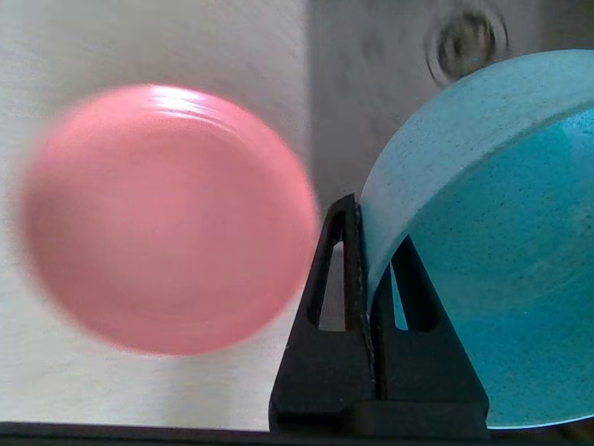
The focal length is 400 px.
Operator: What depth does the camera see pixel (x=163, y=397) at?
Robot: It's 35.2 cm away.
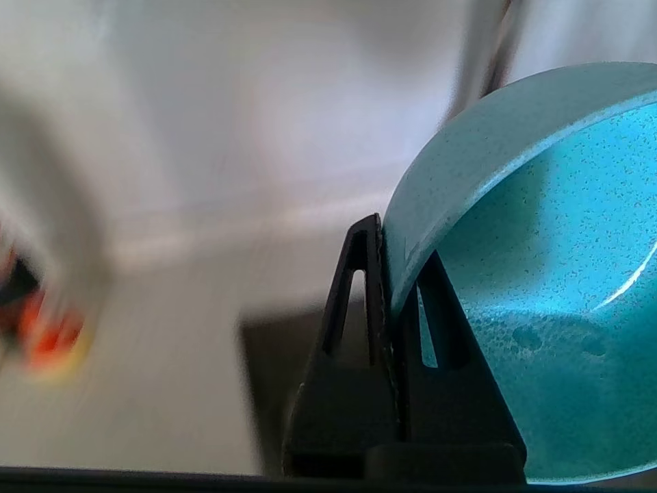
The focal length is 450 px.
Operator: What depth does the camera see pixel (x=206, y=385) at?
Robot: It's 38.3 cm away.
